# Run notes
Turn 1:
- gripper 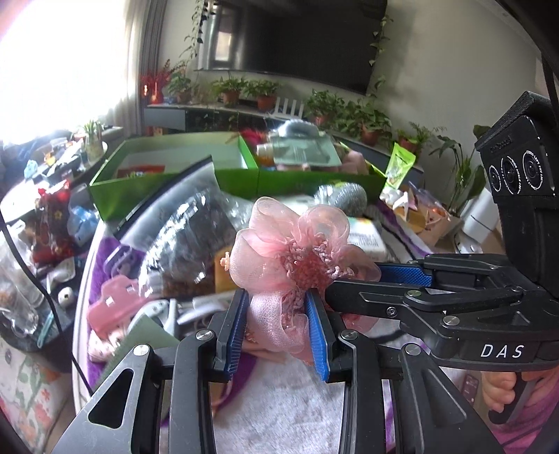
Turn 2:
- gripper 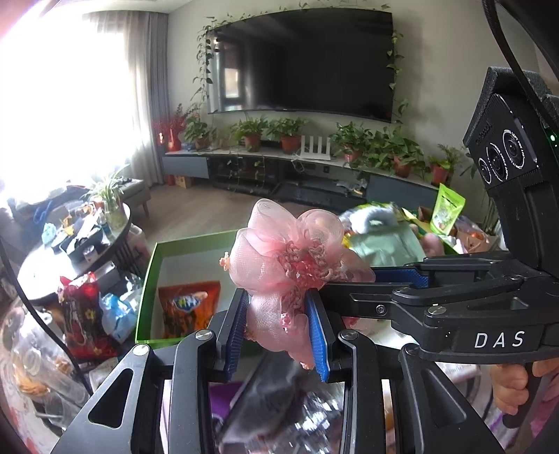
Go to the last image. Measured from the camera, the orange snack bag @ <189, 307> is 27 centimetres away.
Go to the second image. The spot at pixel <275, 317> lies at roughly 10 centimetres from the camera.
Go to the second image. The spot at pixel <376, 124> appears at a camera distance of 129 centimetres.
